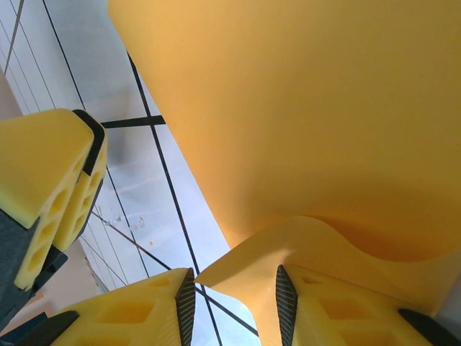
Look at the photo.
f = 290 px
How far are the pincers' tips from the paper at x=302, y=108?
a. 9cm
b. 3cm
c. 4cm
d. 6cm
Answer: d
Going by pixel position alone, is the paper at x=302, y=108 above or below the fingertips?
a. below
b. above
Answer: b
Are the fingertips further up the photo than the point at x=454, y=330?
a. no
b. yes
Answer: b
